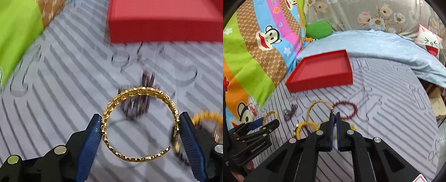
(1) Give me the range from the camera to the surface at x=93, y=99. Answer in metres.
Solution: 0.212
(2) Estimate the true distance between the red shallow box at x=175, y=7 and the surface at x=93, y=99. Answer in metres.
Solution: 0.257
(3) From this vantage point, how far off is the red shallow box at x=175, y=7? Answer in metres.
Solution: 0.308
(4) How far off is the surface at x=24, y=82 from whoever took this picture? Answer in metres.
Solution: 0.237
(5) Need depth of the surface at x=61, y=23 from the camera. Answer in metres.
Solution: 0.306
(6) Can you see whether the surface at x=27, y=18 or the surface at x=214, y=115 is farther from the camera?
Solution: surface at x=27, y=18
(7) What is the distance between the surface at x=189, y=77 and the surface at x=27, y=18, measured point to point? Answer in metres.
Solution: 0.289
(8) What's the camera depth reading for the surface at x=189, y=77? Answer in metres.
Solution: 0.213
